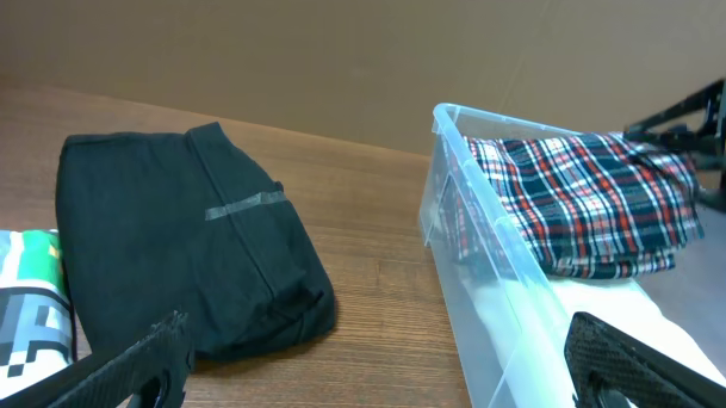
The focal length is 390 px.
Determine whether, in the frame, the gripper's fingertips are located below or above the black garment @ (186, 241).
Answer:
below
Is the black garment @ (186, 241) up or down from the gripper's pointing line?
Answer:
down
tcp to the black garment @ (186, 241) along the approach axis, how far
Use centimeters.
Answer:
around 17.3 centimeters
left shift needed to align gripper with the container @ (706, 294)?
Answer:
no
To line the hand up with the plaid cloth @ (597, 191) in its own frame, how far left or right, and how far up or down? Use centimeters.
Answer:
right: 19.4 centimeters and down: 7.8 centimeters
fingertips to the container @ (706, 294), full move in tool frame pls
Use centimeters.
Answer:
right: 30.1 centimeters, down: 16.8 centimeters and forward: 20.9 centimeters
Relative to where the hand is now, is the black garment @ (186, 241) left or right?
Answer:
left
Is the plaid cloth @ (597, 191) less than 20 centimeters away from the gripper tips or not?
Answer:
no
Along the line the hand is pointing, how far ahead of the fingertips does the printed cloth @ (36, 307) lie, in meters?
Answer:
around 0.106 meters
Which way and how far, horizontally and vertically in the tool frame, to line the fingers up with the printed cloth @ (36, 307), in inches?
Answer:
left: 8.2 inches and down: 3.6 inches
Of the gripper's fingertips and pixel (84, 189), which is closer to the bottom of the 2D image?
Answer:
the gripper's fingertips
